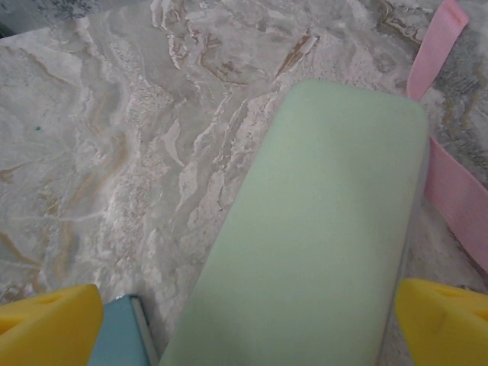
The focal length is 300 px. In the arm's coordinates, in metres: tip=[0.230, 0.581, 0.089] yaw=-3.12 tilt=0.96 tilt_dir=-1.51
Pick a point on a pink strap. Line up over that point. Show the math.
Pink strap: at (454, 191)
Spot straight below the gripper: (250, 302)
Error right in the image ≈ 0.111 m
Error up in the image ≈ 0.060 m
Image right, in the arm's axes = (cos(yaw), sin(yaw)) = (cos(-3.12), sin(-3.12)) = (-1.000, -0.022)
Image up, in the arm's axes = (-sin(yaw), cos(yaw)) = (0.022, -1.000)
Move = error right · image right + error up · image up = 0.111 · (-1.000, -0.022) + 0.060 · (0.022, -1.000) = (-0.110, -0.062) m
Target = tip + move = (0.230, 0.581) + (-0.110, -0.062) = (0.120, 0.519) m
Distance to move = √((-0.110)² + (-0.062)²) = 0.126 m
Lined up before the move (within 0.02 m)? 0.126 ≥ 0.02, so no
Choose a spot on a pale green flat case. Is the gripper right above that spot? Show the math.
Pale green flat case: at (320, 229)
Spot straight below the gripper: (250, 302)
Error right in the image ≈ 0.028 m
Error up in the image ≈ 0.025 m
Image right, in the arm's axes = (cos(yaw), sin(yaw)) = (cos(-3.12), sin(-3.12)) = (-1.000, -0.022)
Image up, in the arm's axes = (-sin(yaw), cos(yaw)) = (0.022, -1.000)
Move = error right · image right + error up · image up = 0.028 · (-1.000, -0.022) + 0.025 · (0.022, -1.000) = (-0.027, -0.026) m
Target = tip + move = (0.230, 0.581) + (-0.027, -0.026) = (0.203, 0.555) m
Distance to move = √((-0.027)² + (-0.026)²) = 0.037 m
Lined up (within 0.02 m)? 0.037 ≥ 0.02, so no
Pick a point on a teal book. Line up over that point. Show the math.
Teal book: at (122, 339)
Spot straight below the gripper: (250, 302)
Error right in the image ≈ -0.061 m
Error up in the image ≈ -0.011 m
Image right, in the arm's axes = (cos(yaw), sin(yaw)) = (cos(-3.12), sin(-3.12)) = (-1.000, -0.022)
Image up, in the arm's axes = (-sin(yaw), cos(yaw)) = (0.022, -1.000)
Move = error right · image right + error up · image up = -0.061 · (-1.000, -0.022) + (-0.011) · (0.022, -1.000) = (0.061, 0.012) m
Target = tip + move = (0.230, 0.581) + (0.061, 0.012) = (0.291, 0.593) m
Distance to move = √(0.061² + 0.012²) = 0.062 m
Lined up before the move (within 0.02 m)? 0.062 ≥ 0.02, so no
